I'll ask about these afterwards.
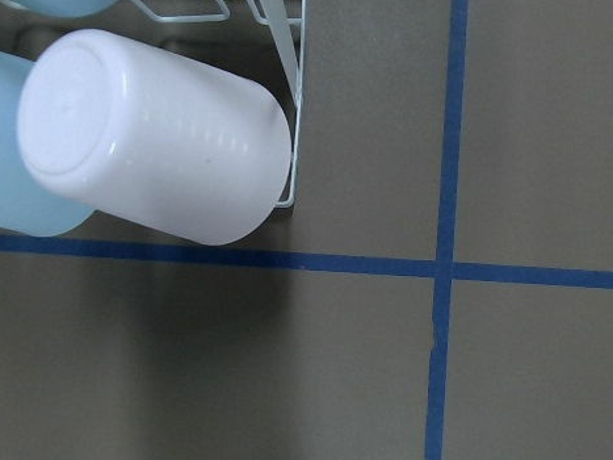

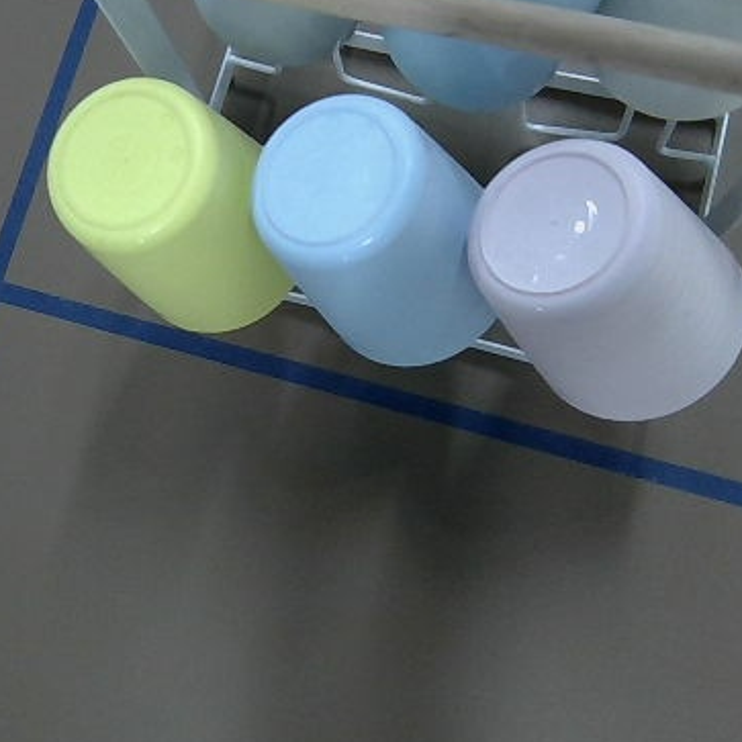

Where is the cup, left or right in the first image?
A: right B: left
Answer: B
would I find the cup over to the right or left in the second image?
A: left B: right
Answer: B
